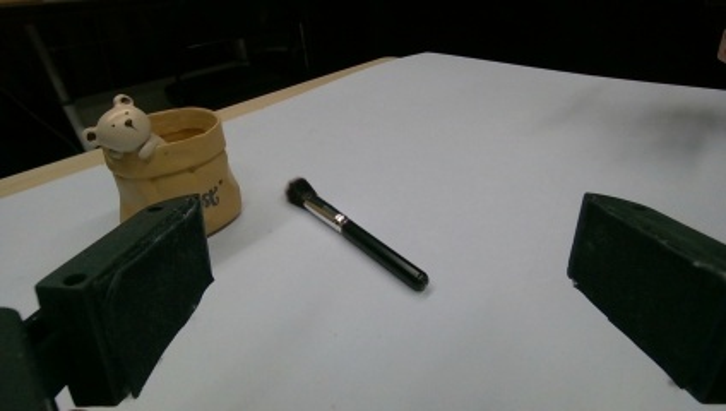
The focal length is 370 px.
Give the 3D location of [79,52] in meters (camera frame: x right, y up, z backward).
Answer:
(-1.111, 0.602, -1.444)

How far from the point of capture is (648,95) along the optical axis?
1.610 ft

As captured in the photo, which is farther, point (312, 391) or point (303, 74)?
point (303, 74)

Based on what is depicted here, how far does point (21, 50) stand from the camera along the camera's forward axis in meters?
1.29

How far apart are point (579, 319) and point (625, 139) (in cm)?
27.3

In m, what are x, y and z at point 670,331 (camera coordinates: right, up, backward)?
(0.056, -0.023, -0.067)

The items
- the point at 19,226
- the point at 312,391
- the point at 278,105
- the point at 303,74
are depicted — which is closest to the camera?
the point at 312,391

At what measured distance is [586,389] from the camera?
170 millimetres

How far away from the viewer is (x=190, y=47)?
1.10 meters

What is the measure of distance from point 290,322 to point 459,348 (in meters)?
0.09

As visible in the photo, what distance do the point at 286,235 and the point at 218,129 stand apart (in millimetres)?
87

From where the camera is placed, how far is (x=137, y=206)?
0.24 m

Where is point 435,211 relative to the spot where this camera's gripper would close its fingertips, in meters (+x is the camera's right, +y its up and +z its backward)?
(0.046, -0.002, -0.176)

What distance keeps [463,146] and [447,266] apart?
0.18 m

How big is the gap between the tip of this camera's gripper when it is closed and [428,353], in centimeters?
10.8

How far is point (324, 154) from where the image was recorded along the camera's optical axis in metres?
0.37

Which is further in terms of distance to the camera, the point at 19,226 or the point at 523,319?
the point at 19,226

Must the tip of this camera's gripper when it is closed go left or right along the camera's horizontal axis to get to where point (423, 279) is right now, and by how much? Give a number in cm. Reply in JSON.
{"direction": "right", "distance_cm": 2.6}

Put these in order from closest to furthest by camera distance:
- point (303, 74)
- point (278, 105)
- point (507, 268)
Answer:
1. point (507, 268)
2. point (278, 105)
3. point (303, 74)

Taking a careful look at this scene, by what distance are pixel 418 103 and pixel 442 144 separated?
0.13 m

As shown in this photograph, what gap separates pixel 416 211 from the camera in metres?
0.29

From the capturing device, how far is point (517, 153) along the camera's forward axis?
0.36m

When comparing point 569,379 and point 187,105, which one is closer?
point 569,379

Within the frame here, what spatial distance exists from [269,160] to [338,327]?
21.5 centimetres

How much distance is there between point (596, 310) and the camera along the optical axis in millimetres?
206

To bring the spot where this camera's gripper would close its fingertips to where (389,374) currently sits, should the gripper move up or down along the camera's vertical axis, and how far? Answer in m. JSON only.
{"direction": "down", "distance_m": 0.079}

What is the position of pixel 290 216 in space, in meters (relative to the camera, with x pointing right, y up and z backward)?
(-0.056, -0.008, -0.287)
